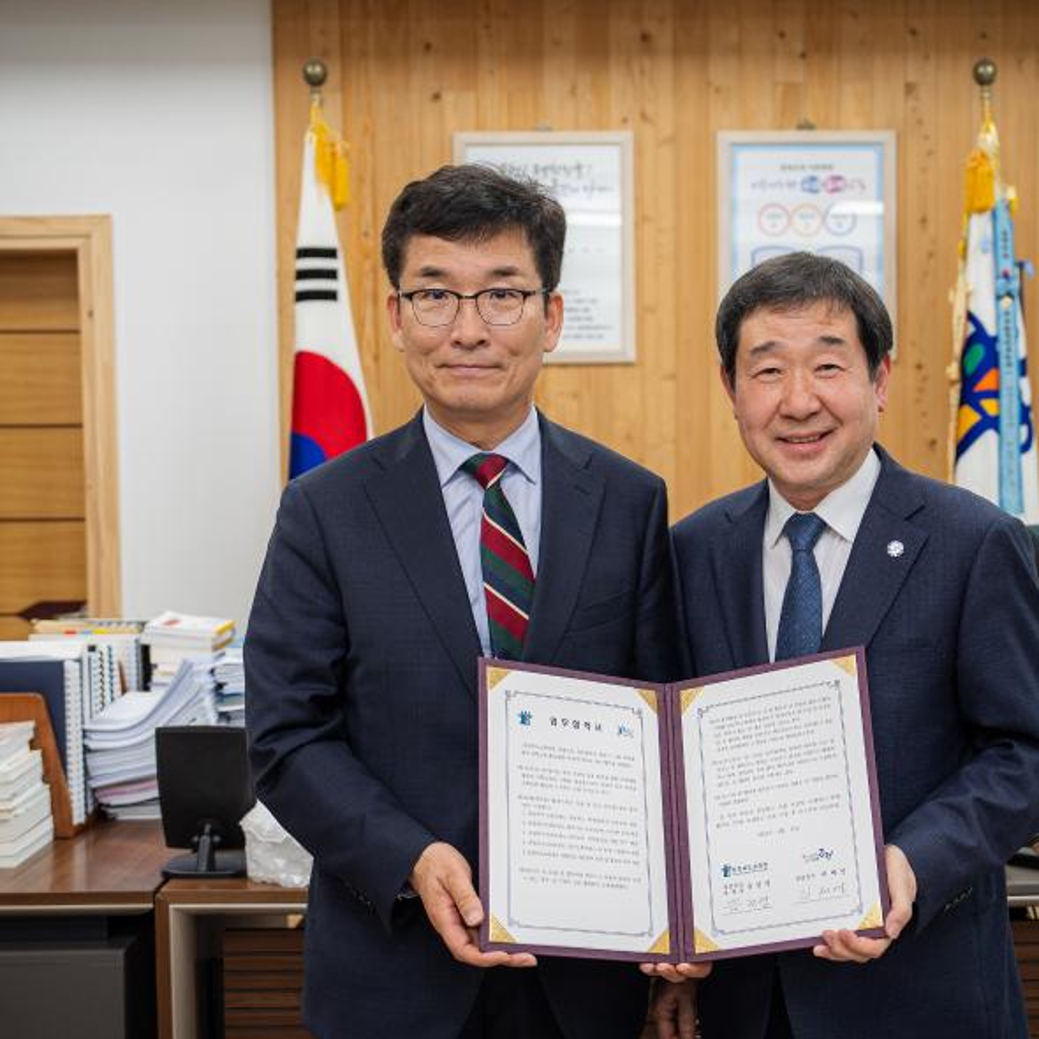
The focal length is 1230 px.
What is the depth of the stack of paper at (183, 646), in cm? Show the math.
Opposite edges: (148, 662), (235, 621)
Real size ≈ 20.8 cm
Size in the image = √((235 - 148)² + (662 - 621)²) = 96 px
Distance = focal length × real size / size in the image = 1230 × 20.8 / 96 = 266.5 cm
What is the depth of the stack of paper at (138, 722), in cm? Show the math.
Opposite edges: (87, 781), (216, 710)
Real size ≈ 29.3 cm
Size in the image = √((216 - 87)² + (781 - 710)²) = 147 px
Distance = focal length × real size / size in the image = 1230 × 29.3 / 147 = 245.2 cm
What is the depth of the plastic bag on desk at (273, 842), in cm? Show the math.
Opposite edges: (242, 817), (307, 887)
Real size ≈ 15.8 cm
Size in the image = √((307 - 242)² + (887 - 817)²) = 96 px
Distance = focal length × real size / size in the image = 1230 × 15.8 / 96 = 202.4 cm
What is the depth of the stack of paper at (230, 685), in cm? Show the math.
Opposite edges: (226, 647), (231, 725)
Real size ≈ 16.4 cm
Size in the image = √((231 - 226)² + (725 - 647)²) = 78 px
Distance = focal length × real size / size in the image = 1230 × 16.4 / 78 = 258.6 cm
